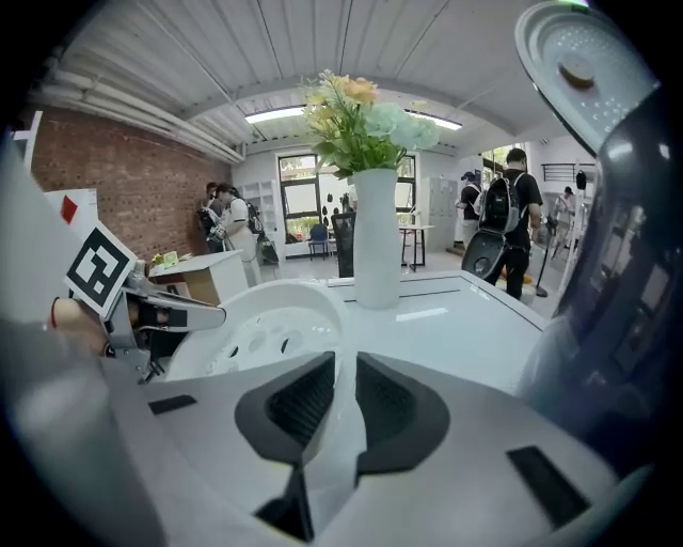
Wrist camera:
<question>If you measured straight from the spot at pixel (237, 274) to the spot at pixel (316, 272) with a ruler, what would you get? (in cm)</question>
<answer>165.2 cm</answer>
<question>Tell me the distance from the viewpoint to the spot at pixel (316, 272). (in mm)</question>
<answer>2921 mm</answer>
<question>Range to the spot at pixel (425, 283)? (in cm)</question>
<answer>37.5 cm</answer>
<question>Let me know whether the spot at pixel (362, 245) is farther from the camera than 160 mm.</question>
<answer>Yep</answer>
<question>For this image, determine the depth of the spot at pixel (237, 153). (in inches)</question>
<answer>104.3 in</answer>
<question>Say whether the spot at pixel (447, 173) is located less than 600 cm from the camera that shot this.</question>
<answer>Yep</answer>
